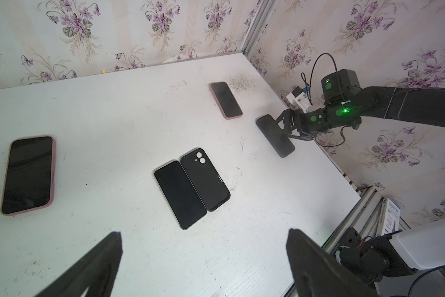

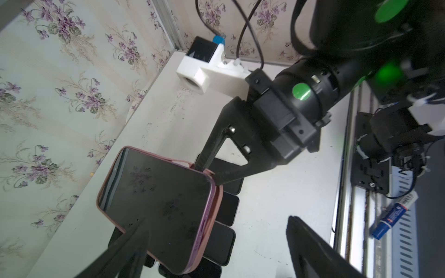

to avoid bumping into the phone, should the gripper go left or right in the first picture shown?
Right.
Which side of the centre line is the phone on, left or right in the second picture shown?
Left.
